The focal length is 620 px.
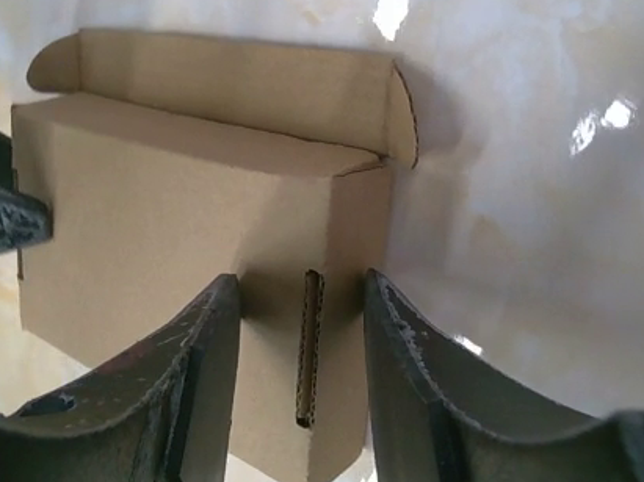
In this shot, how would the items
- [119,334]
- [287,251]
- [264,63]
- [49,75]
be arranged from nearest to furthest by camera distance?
[287,251] → [264,63] → [119,334] → [49,75]

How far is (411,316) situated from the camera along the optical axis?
11.5cm

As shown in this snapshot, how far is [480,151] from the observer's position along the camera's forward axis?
13.7 cm

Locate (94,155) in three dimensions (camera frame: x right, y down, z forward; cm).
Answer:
(-6.5, -2.5, 17.5)

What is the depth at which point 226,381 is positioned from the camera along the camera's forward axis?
4.50 inches

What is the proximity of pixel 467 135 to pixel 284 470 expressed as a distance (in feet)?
0.31

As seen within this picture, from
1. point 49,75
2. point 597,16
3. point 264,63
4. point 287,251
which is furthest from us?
point 49,75

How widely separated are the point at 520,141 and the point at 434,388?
0.07 metres

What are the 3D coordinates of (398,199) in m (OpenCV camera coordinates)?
(0.019, -0.010, 0.151)

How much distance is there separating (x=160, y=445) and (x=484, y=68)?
0.339 feet

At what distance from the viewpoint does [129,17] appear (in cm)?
19.6

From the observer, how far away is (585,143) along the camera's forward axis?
123mm

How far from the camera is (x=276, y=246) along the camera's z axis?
14.2 centimetres

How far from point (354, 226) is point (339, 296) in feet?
0.06

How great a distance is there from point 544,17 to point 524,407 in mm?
84

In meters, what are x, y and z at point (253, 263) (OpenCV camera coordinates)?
(-0.016, 0.005, 0.147)

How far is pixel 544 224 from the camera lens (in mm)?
132

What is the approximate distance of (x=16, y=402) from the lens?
0.980ft

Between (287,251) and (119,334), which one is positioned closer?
(287,251)

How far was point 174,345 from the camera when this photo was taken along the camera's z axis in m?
0.10

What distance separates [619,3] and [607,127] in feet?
0.08

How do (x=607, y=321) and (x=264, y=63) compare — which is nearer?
(x=607, y=321)

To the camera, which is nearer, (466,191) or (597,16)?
(597,16)
